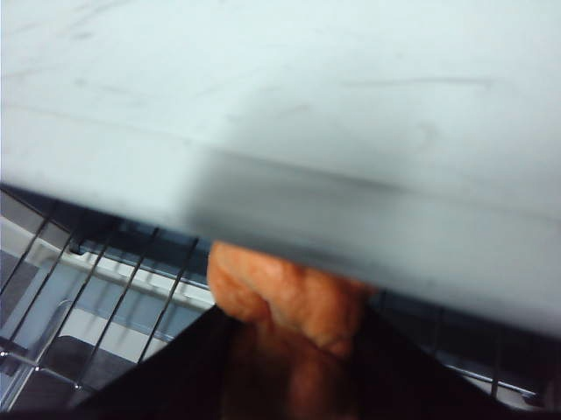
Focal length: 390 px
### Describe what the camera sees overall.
A pale, scuffed surface with a rounded edge fills the top of the view. Below it, a lumpy orange object sits in front of a wire rack. The lower part of the view is dark and blurry.

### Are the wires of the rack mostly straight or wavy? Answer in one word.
Straight

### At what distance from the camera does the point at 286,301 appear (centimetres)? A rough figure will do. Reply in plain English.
From the viewpoint of this photo, the point at 286,301 is 8 cm away.

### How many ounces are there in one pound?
16 ounces

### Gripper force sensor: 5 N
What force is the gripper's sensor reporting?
5 N

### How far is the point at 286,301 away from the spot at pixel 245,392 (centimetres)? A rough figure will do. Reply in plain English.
Measured in 3D, the distance from the point at 286,301 to the spot at pixel 245,392 is 2 cm.

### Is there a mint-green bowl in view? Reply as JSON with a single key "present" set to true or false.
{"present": false}

